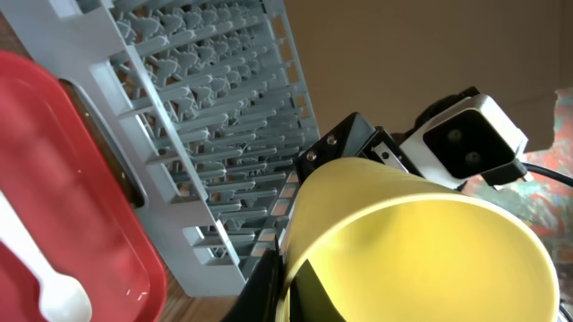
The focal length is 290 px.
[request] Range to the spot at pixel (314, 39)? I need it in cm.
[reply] 73.4 cm
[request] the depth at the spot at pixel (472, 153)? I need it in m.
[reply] 0.180 m
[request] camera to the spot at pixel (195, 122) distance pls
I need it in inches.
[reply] 15.3 in
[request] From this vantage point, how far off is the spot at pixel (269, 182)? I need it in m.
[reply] 0.566 m
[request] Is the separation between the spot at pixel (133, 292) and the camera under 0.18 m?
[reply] no
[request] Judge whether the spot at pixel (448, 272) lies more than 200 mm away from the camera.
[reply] no
